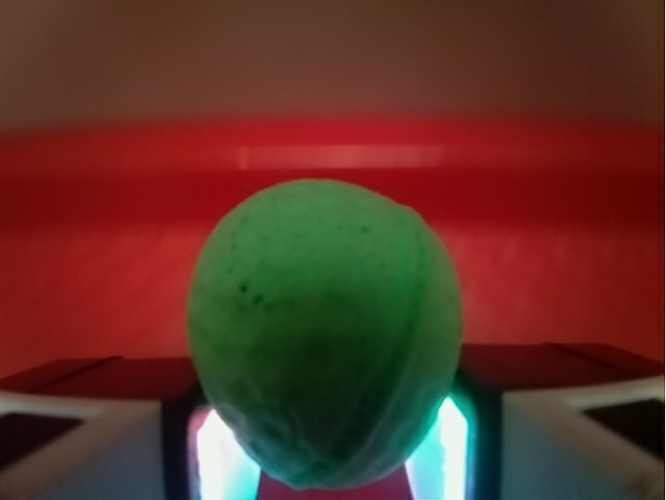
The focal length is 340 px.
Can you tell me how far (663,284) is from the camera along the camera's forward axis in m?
0.08

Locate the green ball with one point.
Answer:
(325, 349)
